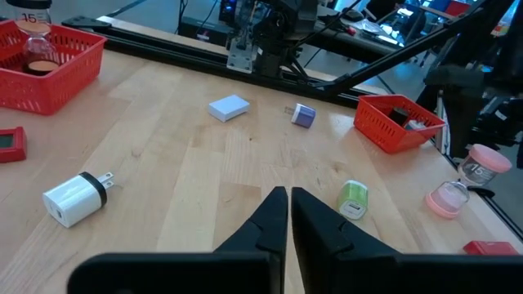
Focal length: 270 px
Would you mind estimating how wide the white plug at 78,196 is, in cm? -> 3.3
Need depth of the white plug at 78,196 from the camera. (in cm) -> 20.8
